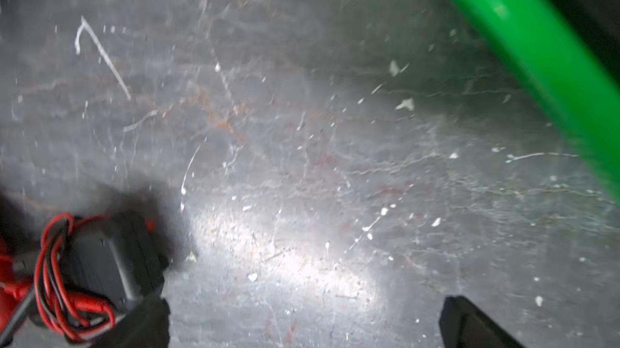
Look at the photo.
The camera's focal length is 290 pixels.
move to the green basket at column 559, row 71 in tool frame = right by 82 millimeters, up by 66 millimeters, forward by 33 millimeters
